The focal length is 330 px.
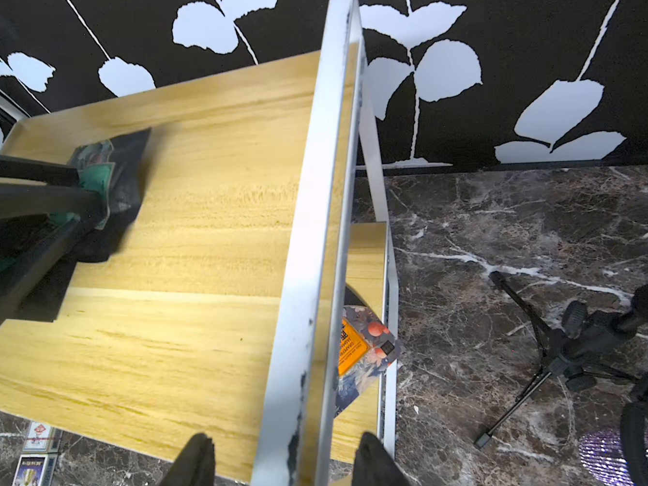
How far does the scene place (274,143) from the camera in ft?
0.538

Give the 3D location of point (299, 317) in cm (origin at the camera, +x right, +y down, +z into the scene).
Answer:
(-0.8, 2.0, 9.3)

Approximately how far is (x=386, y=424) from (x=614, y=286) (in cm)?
29.8

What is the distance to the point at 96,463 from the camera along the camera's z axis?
0.435 m

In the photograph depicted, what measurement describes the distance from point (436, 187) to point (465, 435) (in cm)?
31.3

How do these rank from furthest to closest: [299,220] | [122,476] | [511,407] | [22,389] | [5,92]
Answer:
[5,92] → [122,476] → [511,407] → [22,389] → [299,220]

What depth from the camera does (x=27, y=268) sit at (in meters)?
0.135

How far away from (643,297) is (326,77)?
0.731 feet

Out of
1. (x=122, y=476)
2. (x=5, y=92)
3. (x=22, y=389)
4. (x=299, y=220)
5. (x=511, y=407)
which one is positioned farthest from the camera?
(x=5, y=92)

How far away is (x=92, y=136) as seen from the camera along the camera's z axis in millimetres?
210

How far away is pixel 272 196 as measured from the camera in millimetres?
149

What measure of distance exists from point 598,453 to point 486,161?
1.279 feet

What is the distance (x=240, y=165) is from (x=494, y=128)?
0.447 m

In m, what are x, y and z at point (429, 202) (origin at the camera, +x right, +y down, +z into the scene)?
(0.152, -0.054, 0.517)

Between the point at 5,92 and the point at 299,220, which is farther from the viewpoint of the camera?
the point at 5,92

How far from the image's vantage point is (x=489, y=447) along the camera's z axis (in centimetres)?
37.0

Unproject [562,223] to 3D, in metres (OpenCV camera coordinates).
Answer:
(0.298, -0.022, 0.464)

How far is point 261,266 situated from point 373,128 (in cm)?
14.3

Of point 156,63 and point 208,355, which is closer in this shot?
point 208,355

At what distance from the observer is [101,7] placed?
400 millimetres

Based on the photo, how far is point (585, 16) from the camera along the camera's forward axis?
14.63 inches

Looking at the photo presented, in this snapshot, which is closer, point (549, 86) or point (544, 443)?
point (544, 443)

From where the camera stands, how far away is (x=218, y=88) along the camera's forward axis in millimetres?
196
